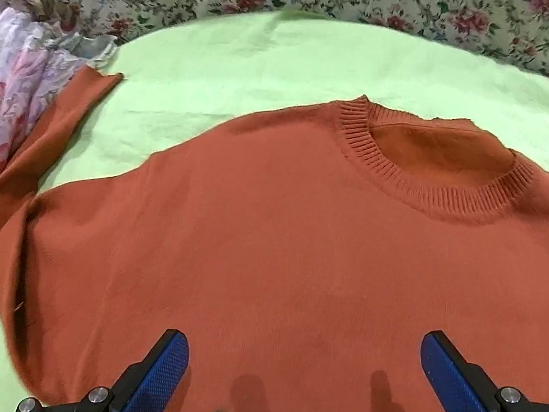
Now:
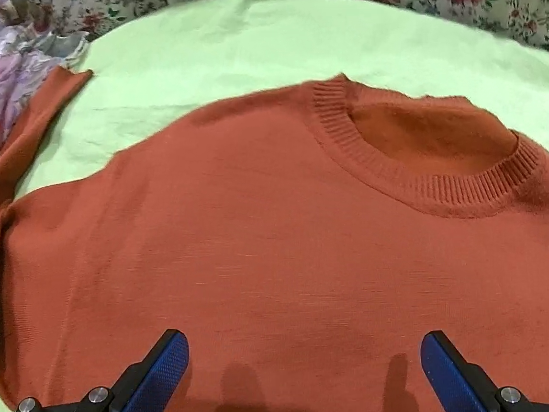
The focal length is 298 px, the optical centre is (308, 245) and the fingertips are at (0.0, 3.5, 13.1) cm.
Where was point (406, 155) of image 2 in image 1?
[419, 169]
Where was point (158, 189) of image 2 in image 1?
[198, 189]
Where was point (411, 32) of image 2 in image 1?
[422, 58]
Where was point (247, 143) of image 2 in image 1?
[282, 153]
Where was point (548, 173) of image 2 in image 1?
[542, 187]
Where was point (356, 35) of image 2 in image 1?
[374, 59]
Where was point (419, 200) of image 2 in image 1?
[430, 208]
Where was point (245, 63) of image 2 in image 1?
[273, 80]
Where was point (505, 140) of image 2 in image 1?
[504, 158]
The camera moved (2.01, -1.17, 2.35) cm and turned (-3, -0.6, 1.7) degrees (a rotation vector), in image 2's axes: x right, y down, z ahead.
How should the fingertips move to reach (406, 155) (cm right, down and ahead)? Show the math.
Match in image 1: (419, 169)
Lens distortion: too large to triangulate
Depth ≈ 18.1 cm
Right of the camera ≈ 6.4 cm
Down from the camera ≈ -5.9 cm
From the fingertips = (right, down, depth) - fingertips = (6.4, -5.9, 18.1) - (0.0, 3.5, 13.1) = (6.4, -9.4, 5.0) cm
Between the fingers? no
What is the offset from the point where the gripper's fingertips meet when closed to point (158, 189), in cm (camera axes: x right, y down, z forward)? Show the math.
Match in image 1: (198, 189)
Lens distortion: too large to triangulate
Depth ≈ 17.1 cm
Right of the camera ≈ -9.6 cm
Down from the camera ≈ -3.6 cm
From the fingertips = (right, down, depth) - fingertips = (-9.6, -3.6, 17.1) - (0.0, 3.5, 13.1) = (-9.6, -7.1, 4.0) cm
Between the fingers? no
